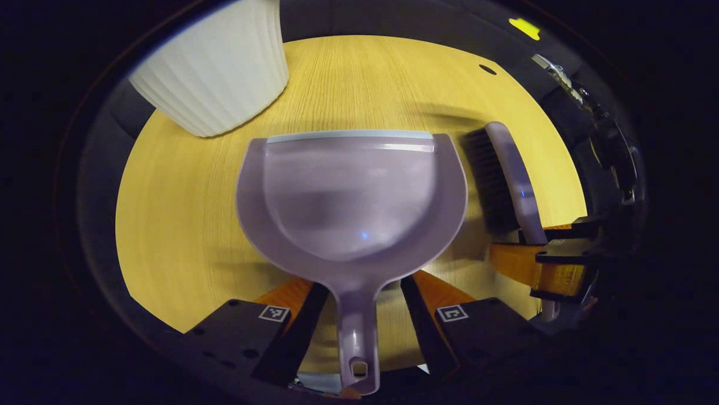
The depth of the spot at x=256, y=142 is 14.8 cm.
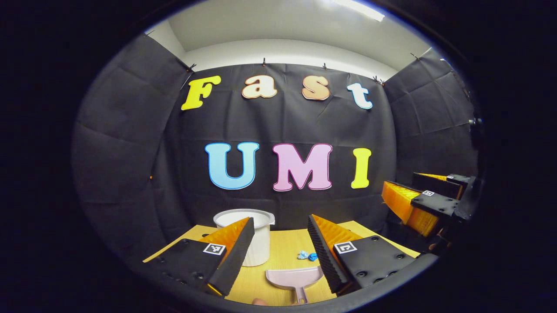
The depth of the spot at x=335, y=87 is 82.9 cm.
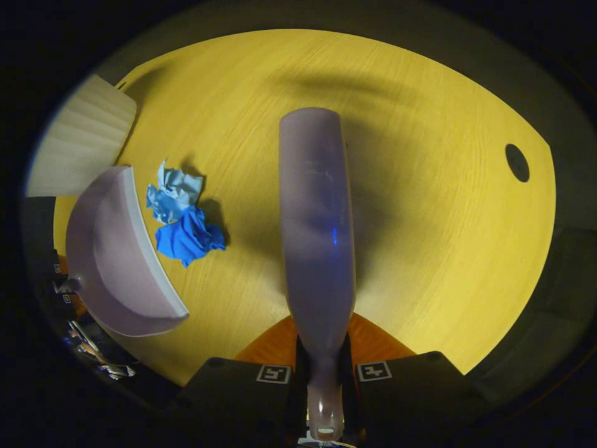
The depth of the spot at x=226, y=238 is 18.5 cm.
